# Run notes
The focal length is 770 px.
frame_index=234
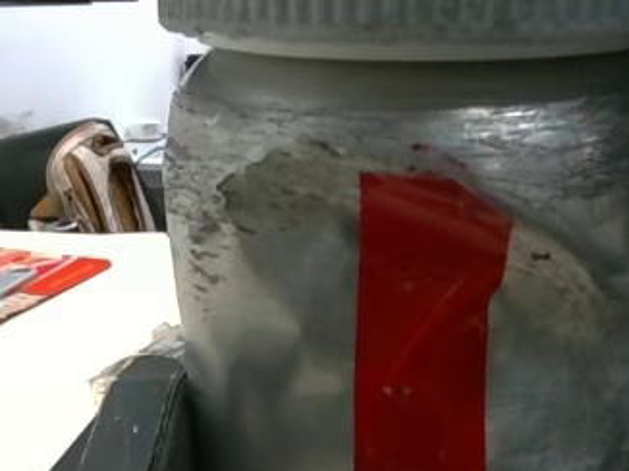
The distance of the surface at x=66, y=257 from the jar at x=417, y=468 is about 0.724 m.
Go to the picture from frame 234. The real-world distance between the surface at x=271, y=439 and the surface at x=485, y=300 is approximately 0.024 m.
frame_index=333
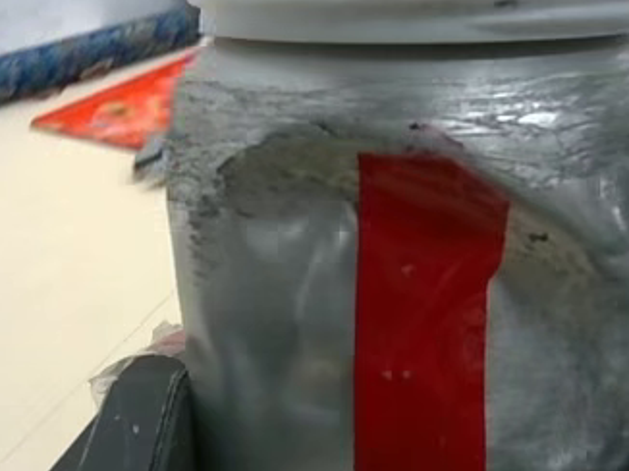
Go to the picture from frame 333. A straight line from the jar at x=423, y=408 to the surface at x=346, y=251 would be 0.015 m long.
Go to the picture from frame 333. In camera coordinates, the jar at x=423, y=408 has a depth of 0.063 m.
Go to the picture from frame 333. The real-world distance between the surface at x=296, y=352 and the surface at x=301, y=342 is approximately 0.001 m.
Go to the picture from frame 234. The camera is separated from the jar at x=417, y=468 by 0.065 m.
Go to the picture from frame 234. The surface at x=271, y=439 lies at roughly 0.069 m from the camera.
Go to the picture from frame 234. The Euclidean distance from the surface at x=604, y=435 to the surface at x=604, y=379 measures 0.006 m.
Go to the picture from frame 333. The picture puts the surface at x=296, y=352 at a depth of 0.066 m.
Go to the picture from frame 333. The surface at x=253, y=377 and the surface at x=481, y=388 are 0.020 m apart.
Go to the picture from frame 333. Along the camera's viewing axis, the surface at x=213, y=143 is 0.067 m out.
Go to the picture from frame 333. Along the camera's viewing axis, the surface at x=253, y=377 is 0.069 m out.
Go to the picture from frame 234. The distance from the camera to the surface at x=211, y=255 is 0.067 m.
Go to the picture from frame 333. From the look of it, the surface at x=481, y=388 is 0.063 m from the camera.
